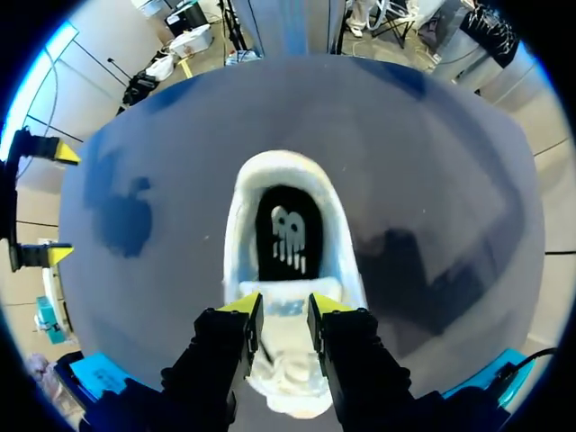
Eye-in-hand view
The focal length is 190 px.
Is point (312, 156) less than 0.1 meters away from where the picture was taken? No.
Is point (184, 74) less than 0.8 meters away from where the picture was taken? No.
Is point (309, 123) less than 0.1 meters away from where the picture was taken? No.
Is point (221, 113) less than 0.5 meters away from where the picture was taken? Yes.
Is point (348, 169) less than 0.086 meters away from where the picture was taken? No.
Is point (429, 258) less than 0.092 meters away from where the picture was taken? No.
